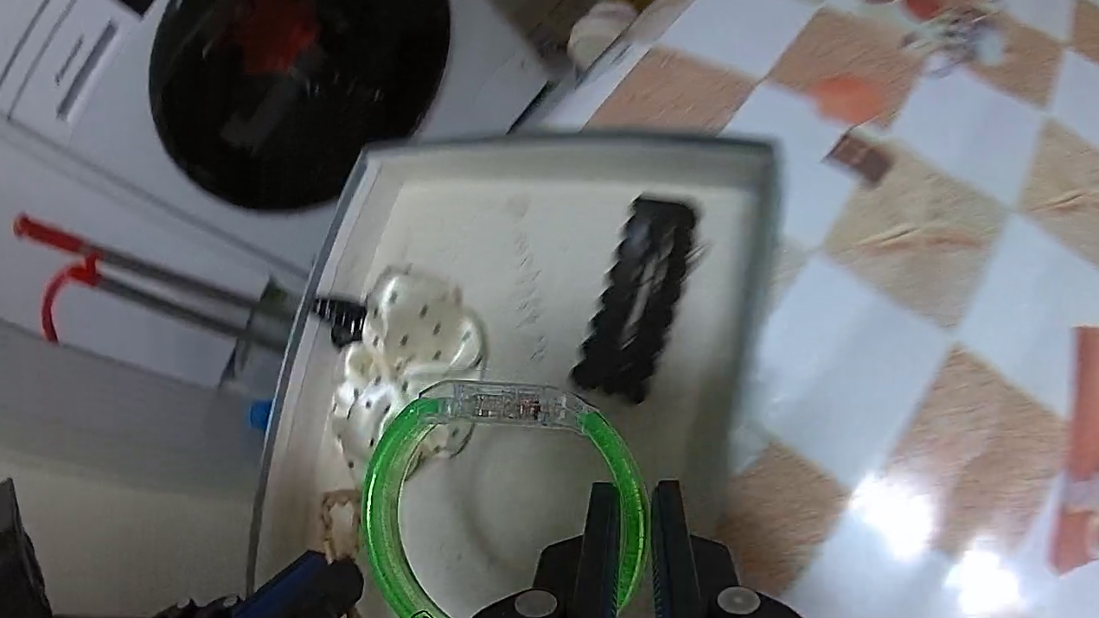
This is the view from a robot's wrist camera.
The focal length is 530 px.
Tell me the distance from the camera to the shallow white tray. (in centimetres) 23.3 centimetres
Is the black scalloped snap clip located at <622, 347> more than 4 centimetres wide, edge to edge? No
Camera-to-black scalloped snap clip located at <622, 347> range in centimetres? 18.6 centimetres
